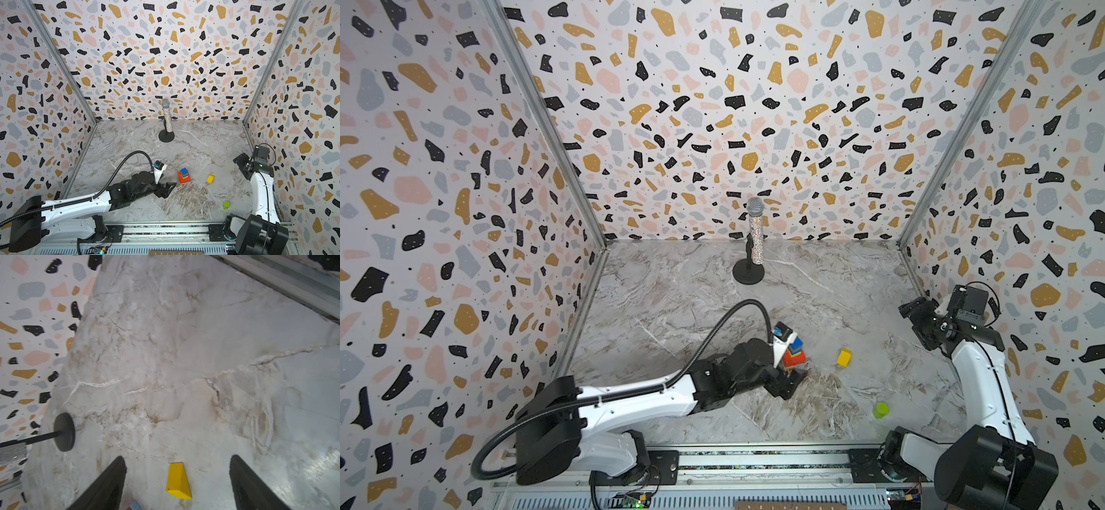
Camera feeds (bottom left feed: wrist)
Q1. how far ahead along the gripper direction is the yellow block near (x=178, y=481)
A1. 80 mm

